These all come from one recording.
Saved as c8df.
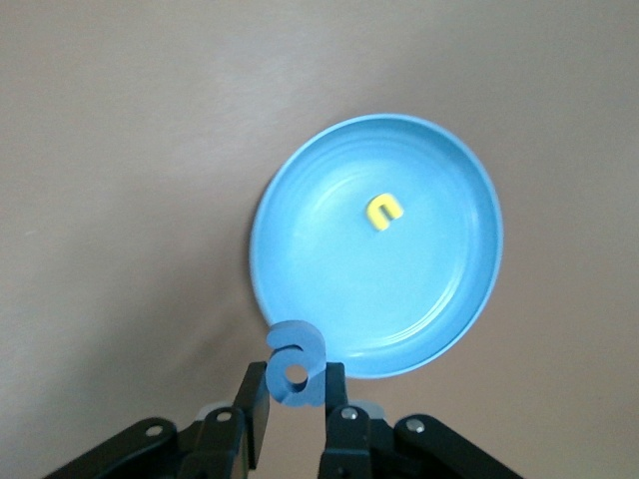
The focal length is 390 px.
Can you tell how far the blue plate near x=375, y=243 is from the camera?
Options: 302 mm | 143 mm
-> 302 mm
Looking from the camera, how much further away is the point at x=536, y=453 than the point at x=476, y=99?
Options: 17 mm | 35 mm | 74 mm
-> 74 mm
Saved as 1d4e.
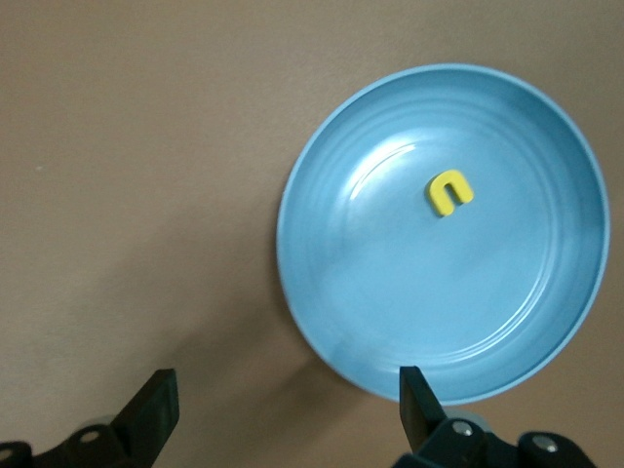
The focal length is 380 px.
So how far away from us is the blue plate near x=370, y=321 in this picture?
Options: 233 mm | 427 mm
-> 233 mm
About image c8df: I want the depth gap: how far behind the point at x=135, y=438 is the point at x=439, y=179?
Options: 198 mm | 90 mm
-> 198 mm
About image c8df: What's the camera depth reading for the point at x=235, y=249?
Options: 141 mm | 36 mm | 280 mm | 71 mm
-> 280 mm
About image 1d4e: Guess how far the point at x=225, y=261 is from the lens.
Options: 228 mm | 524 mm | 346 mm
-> 228 mm
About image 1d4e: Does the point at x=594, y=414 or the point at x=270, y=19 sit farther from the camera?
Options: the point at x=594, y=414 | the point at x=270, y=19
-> the point at x=594, y=414
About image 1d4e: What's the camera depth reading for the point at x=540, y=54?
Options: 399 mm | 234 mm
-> 234 mm
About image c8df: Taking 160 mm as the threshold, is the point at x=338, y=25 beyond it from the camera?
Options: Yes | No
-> Yes
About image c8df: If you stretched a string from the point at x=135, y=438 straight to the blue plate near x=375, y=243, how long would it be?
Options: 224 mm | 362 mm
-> 224 mm
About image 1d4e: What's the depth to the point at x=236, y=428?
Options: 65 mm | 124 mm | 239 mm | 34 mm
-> 239 mm
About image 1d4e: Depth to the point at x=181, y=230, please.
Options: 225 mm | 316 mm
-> 225 mm
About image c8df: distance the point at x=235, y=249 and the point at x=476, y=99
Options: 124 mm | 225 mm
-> 225 mm
